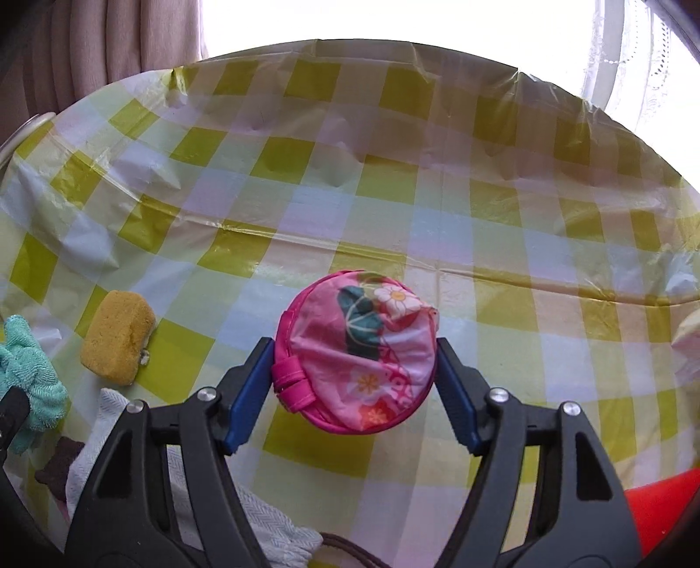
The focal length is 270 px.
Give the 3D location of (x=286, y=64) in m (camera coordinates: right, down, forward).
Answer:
(-0.082, -0.253, 0.248)

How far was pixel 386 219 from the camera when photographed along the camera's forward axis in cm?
23.3

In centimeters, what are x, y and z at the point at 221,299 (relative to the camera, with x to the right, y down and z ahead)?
(-9.8, 2.1, 18.2)

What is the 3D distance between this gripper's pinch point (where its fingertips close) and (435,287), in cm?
9.0

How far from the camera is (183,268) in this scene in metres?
0.199

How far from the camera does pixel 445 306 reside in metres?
0.181

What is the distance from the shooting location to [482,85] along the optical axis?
0.226 meters

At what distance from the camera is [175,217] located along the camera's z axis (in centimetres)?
22.6

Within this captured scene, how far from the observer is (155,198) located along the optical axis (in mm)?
224

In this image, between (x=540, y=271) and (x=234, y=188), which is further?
(x=234, y=188)

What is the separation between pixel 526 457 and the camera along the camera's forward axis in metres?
0.106

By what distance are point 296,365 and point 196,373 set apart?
0.095 m

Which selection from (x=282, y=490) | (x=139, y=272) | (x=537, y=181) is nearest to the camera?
(x=282, y=490)

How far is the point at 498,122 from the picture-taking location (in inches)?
9.45

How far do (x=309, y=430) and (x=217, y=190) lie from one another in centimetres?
23.7

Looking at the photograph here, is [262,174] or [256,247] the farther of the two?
[262,174]

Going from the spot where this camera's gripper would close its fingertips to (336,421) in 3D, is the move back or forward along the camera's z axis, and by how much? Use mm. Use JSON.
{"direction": "back", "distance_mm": 41}

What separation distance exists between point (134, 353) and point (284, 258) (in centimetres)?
13.8

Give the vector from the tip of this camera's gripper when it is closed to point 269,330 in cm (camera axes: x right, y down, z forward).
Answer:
(-5.6, 0.1, 3.8)

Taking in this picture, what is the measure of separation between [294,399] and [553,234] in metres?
0.270

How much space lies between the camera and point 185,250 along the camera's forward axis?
0.212 meters

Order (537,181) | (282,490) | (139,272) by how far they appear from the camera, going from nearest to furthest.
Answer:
(282,490), (139,272), (537,181)

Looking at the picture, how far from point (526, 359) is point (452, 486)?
9.9cm

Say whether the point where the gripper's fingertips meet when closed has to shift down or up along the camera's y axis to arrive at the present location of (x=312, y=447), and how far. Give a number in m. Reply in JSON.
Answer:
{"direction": "down", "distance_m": 0.056}

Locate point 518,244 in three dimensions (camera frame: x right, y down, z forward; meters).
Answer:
(0.153, -0.026, 0.215)

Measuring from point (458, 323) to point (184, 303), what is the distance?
20.2 centimetres

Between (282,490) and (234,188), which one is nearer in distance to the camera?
(282,490)
